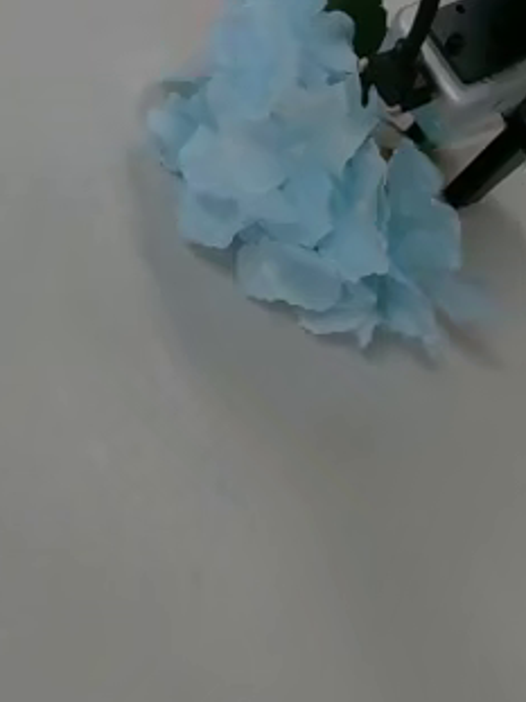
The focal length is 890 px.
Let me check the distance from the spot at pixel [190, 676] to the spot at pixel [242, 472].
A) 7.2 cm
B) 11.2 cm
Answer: A)
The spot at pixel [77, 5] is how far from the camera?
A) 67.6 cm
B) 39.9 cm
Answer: B)
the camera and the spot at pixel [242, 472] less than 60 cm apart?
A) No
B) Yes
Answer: B)
